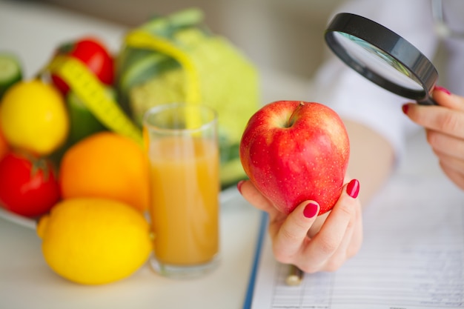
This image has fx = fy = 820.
Physically, the glass of orange juice located at 183,187 is about 139 mm in length.
The glass of orange juice located at 183,187 measures 55 mm across.
The red apple located at 296,154 and the magnifying glass located at 382,57 sit about 94 mm from each other.
The distance between the lens and the red apple located at 296,154 is 540 mm.
In this photo, of the glass of orange juice located at 183,187 and the magnifying glass located at 382,57, the one closer to the camera is the magnifying glass.
The physical width of the red apple located at 296,154 comes out to 79 mm.
